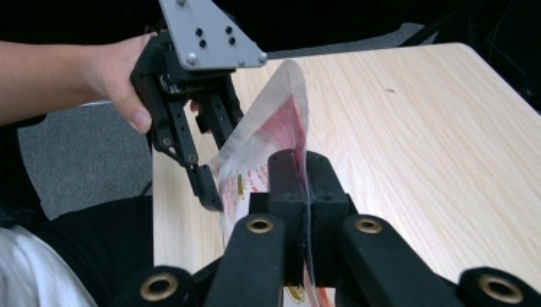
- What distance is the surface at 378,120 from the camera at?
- 47.4 centimeters
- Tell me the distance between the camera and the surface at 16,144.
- 43.4 centimeters
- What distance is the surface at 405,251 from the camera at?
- 6.4 centimeters
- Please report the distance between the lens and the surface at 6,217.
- 38.0 centimeters
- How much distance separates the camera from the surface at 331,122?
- 46.8 centimeters
